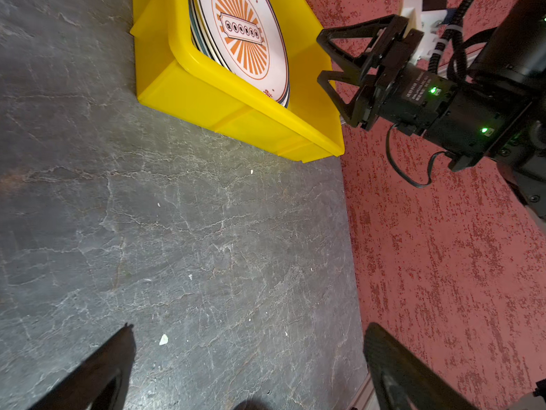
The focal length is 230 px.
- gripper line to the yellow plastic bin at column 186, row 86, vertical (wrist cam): Up: 8.1 centimeters
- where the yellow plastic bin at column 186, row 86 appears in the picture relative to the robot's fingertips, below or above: Above
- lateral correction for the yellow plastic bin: Left
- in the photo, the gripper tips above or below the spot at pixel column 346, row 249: Below
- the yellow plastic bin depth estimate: 21.3 centimeters
